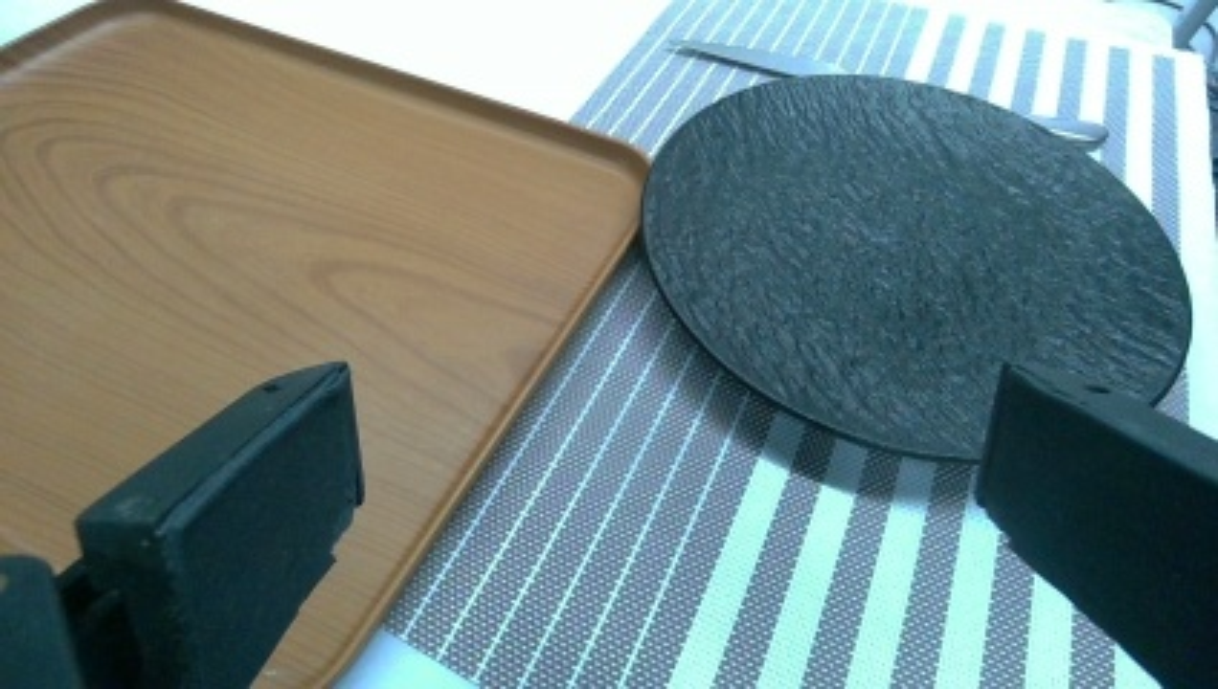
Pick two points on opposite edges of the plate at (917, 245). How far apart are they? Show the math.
True size ≈ 20.6 cm
Edges: (647, 193), (1188, 348)
Apparent size = sqrt((1188 - 647)^2 + (348 - 193)^2) = 563 px
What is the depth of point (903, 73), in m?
0.353
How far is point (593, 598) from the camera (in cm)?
19.3
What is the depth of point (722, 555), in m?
0.202
